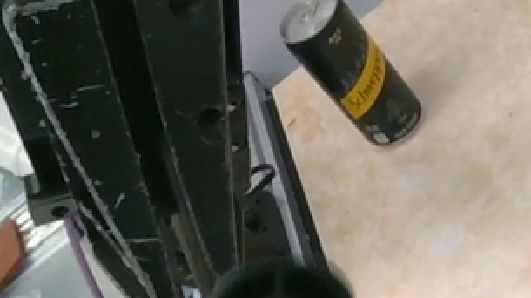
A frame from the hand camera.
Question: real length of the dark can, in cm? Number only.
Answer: 15.1

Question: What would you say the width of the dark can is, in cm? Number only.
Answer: 5.4

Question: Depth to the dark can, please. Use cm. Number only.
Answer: 54.3

